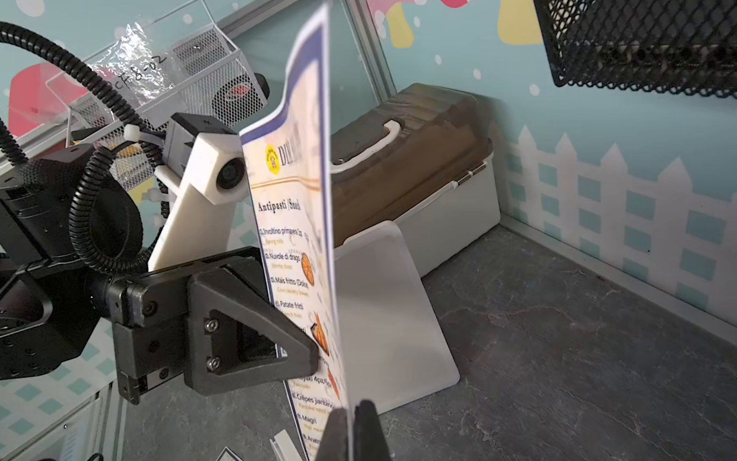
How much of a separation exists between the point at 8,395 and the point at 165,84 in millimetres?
620

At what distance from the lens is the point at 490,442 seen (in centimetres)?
39.9

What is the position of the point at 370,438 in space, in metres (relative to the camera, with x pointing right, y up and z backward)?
(0.000, -0.043, -0.080)

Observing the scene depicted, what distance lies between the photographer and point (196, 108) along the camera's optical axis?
1.616ft

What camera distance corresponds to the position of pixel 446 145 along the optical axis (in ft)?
1.696

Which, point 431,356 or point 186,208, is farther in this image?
point 431,356

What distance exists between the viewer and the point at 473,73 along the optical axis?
1.801 ft

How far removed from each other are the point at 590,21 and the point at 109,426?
83.8 centimetres

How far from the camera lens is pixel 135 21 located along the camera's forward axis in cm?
48.9

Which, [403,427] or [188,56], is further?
[188,56]

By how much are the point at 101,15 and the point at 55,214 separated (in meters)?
0.483

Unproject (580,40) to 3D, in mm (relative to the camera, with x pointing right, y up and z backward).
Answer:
(113, 95, -200)

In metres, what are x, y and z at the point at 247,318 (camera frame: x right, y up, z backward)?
(-0.062, -0.042, -0.182)

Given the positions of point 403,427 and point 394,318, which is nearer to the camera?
point 394,318

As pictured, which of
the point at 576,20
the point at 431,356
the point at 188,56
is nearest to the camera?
the point at 576,20

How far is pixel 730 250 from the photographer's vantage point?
380 mm

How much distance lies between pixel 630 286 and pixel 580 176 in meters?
0.143

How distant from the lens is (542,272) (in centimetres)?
53.0

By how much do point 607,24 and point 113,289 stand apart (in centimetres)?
27.9

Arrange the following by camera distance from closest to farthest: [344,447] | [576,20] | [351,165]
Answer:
[344,447] → [576,20] → [351,165]

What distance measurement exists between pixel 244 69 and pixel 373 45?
0.302m

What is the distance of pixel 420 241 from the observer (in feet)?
1.830

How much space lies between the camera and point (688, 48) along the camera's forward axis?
0.167m
